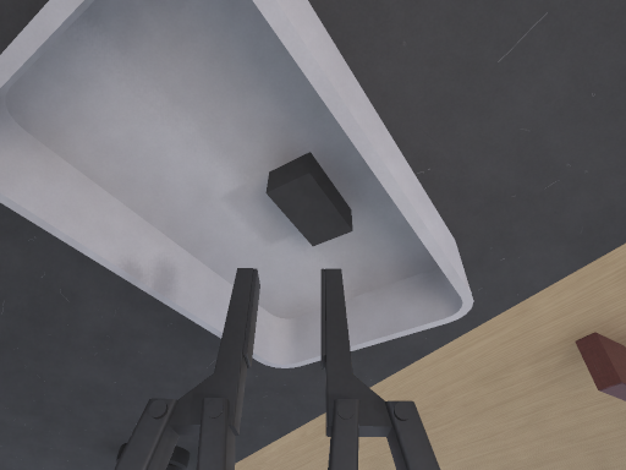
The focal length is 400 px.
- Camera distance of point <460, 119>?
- 17 cm.
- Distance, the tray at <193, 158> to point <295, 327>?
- 14 cm.
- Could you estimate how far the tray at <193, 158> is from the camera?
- 19 cm.
